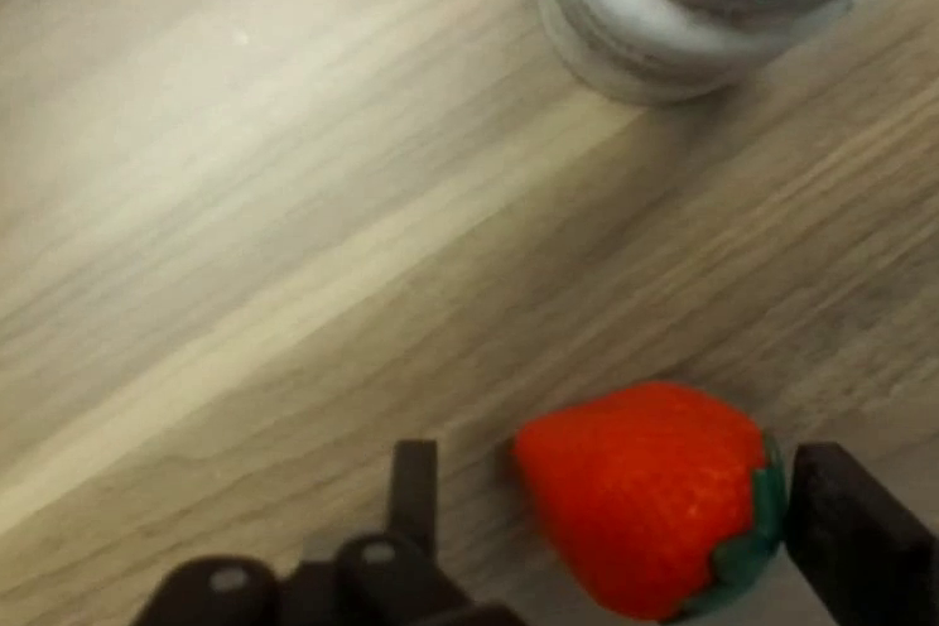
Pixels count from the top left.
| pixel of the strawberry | 629,485 |
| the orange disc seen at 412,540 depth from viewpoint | not in view |
